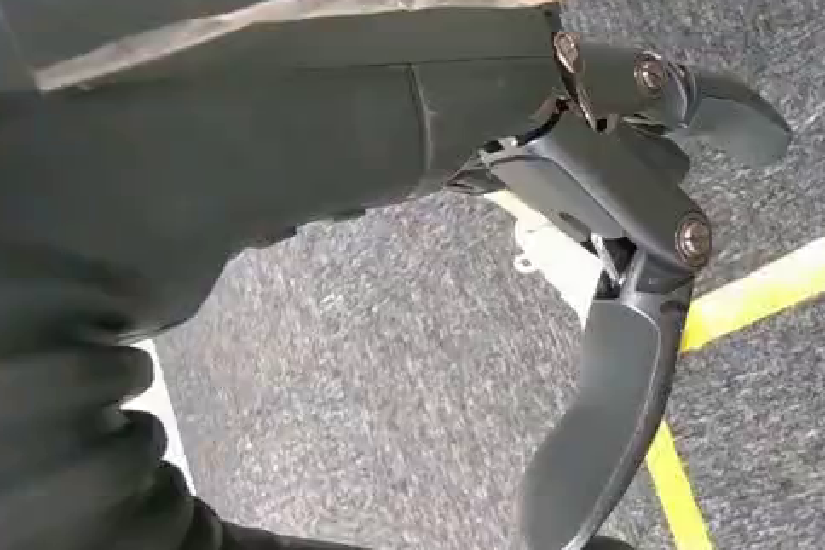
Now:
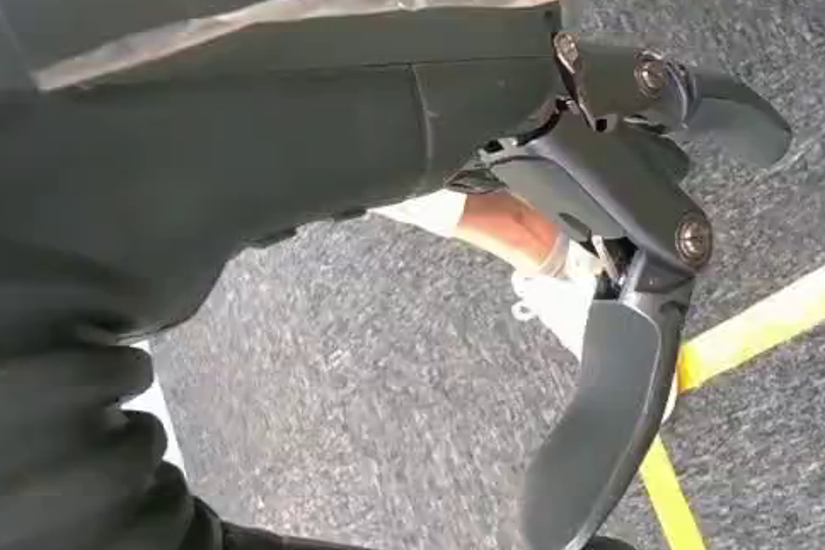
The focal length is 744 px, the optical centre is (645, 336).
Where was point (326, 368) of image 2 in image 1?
[318, 312]
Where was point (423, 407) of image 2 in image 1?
[417, 356]
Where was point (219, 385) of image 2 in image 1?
[207, 324]
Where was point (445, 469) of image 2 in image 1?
[437, 418]
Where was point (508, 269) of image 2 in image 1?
[510, 219]
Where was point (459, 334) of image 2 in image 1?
[456, 284]
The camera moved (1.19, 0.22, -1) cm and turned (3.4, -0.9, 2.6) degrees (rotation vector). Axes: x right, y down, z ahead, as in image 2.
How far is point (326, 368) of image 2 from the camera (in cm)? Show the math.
Match in image 1: (318, 312)
Lens distortion: small
Corrected for the turn = (318, 312) rotated by (-3.4, 0.9, -2.6) degrees = (332, 371)
Parallax in x = 332 - 326 = 6 px, too small to triangulate
Estimated depth: about 108.3 cm
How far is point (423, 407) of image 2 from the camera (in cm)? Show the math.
Match in image 1: (417, 356)
Lens distortion: small
Corrected for the turn = (417, 356) rotated by (-3.4, 0.9, -2.6) degrees = (431, 410)
Parallax in x = 431 - 423 = 8 px, too small to triangulate
Estimated depth: about 95.2 cm
